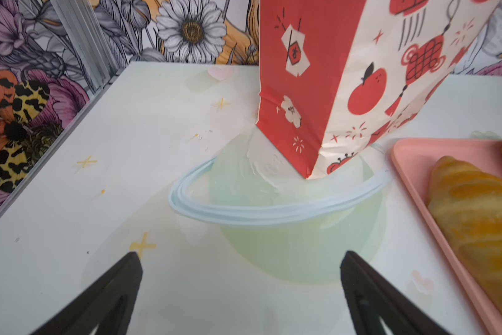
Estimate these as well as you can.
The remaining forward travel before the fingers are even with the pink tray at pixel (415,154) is 6.5 in.
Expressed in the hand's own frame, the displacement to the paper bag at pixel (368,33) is 3.1 in right, 3.5 in up and 3.4 in forward.
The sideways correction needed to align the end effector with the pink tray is 8.5 in right.
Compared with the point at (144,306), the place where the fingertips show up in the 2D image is higher.
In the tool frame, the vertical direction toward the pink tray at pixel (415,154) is down.
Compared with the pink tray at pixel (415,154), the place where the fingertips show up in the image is lower.
